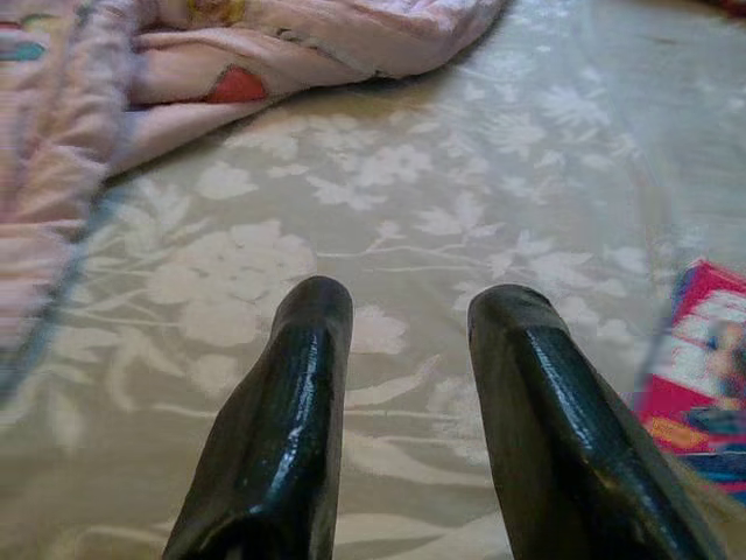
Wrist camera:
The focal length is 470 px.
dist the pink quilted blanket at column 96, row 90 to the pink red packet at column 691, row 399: 49 cm
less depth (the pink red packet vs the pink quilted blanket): the pink red packet
